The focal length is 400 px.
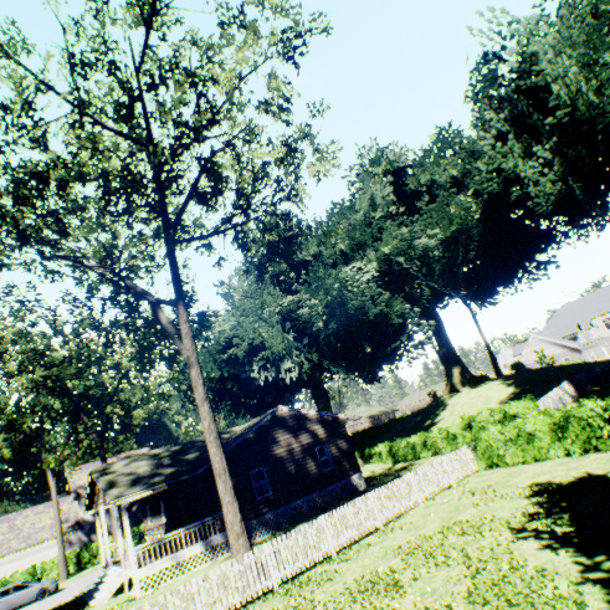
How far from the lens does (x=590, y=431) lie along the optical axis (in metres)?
16.4

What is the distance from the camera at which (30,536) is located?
153 ft

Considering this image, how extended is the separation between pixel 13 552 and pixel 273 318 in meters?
41.9

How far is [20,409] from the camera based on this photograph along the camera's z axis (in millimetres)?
37537

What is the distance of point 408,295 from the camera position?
40.5 m

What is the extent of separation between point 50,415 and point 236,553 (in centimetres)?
3328

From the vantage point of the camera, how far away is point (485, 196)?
2539cm

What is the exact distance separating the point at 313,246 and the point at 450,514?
2660cm

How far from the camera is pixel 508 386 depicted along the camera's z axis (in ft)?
131

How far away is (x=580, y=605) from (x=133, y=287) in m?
17.8

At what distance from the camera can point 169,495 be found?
2965cm

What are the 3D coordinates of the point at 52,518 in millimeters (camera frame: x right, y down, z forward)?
(-32130, 27101, 49365)

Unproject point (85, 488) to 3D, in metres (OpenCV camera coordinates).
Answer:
(-29.02, 24.14, 51.26)

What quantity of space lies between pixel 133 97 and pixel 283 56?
6.06 m

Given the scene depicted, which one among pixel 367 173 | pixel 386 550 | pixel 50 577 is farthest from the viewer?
pixel 367 173

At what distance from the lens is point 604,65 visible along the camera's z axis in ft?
59.4

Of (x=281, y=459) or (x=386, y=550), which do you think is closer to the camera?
(x=386, y=550)

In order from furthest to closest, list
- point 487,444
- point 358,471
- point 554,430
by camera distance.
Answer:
point 358,471, point 487,444, point 554,430

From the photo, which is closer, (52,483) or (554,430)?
(554,430)

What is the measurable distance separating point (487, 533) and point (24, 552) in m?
54.9

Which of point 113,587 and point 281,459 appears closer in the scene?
point 113,587

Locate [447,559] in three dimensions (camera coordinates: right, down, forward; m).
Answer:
(3.76, 6.75, 10.76)

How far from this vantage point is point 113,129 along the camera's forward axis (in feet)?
45.7
